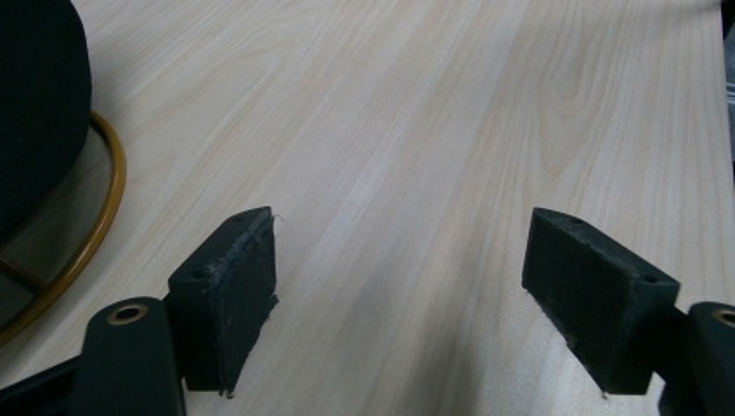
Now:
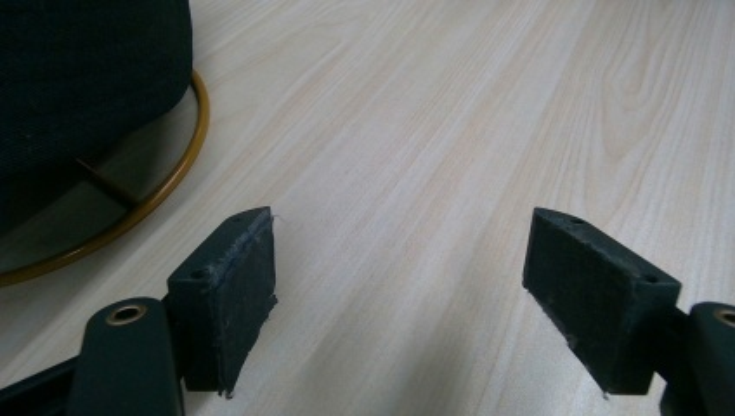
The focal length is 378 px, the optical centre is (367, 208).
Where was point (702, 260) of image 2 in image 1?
hidden
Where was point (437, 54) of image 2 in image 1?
[367, 76]
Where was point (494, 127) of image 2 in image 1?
[428, 153]
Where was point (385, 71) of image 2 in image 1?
[312, 102]
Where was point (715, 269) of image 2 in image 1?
hidden
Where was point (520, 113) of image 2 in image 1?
[455, 134]
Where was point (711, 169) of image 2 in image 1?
[651, 175]
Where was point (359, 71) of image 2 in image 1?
[285, 105]
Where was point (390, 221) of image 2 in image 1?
[320, 275]
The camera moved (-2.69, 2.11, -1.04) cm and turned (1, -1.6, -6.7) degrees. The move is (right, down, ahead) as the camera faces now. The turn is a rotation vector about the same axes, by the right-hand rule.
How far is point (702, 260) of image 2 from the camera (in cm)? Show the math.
Same point in image 1: hidden, so can't triangulate
Estimated depth ≈ 14.4 cm
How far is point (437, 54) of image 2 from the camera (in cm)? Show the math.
Same point in image 1: (367, 76)
Lens distortion: small
Without the rotation = (367, 76) rotated by (-1, 1.6, 6.7) degrees = (392, 85)
Disparity in x = 392 − 437 = -45 px
Pixels from centre = 392 − 367 = 25 px
Depth = (focal length × move right − pixels from centre × move ahead) / disparity = (378 × (-2.69) − 25 × (-1.04)) / (-45) = (-1016.82 − (-26)) / (-45) = -990.82 / (-45) = 22.0 cm
